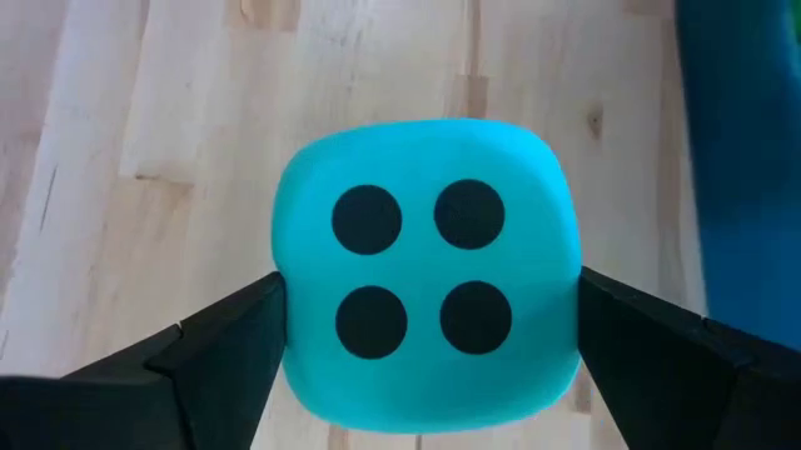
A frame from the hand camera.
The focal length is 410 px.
Operator: How far across, left or right, is the teal die at <426, 300> from the jaws?
Robot: Roughly 0.004 m to the left for the teal die at <426, 300>.
Operator: Can you tell how far the teal die at <426, 300> is from the camera?
Robot: 0.099 m.
